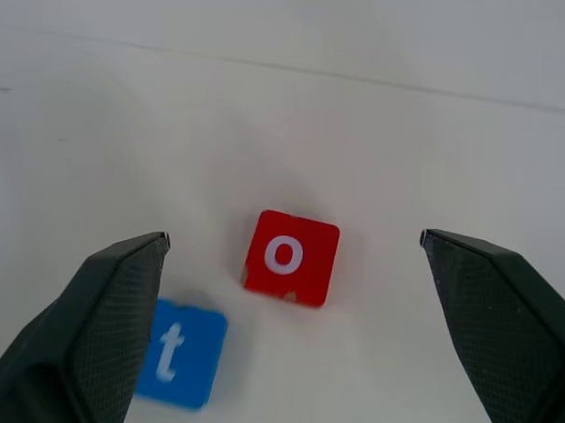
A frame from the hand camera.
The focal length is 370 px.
camera-nearest of pixel (314,271) and pixel (547,361) - Pixel (547,361).
true distance pixel (280,302) to pixel (440,288) - 8 centimeters.
shallower of pixel (323,270) and pixel (150,317) - Pixel (150,317).
depth of pixel (251,284) - 15 centimeters.
